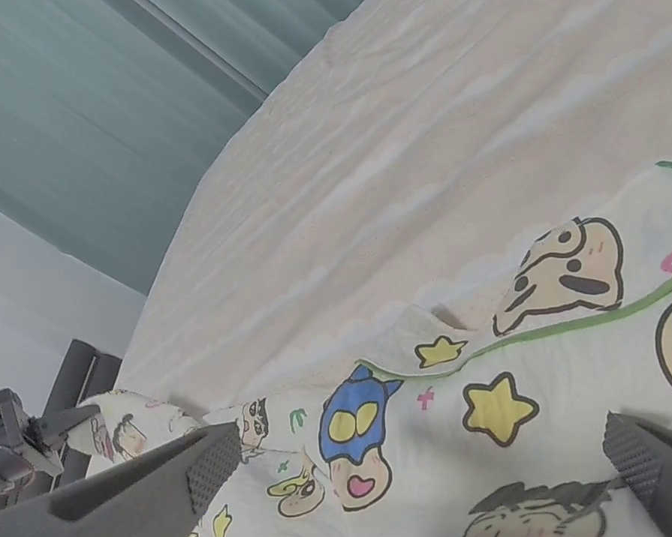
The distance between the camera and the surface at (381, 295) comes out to 22 cm.
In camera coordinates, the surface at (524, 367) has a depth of 11 cm.
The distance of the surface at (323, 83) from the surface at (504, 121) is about 52 cm.
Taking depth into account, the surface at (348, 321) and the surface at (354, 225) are 9 cm apart.
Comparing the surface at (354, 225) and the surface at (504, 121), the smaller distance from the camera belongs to the surface at (504, 121).
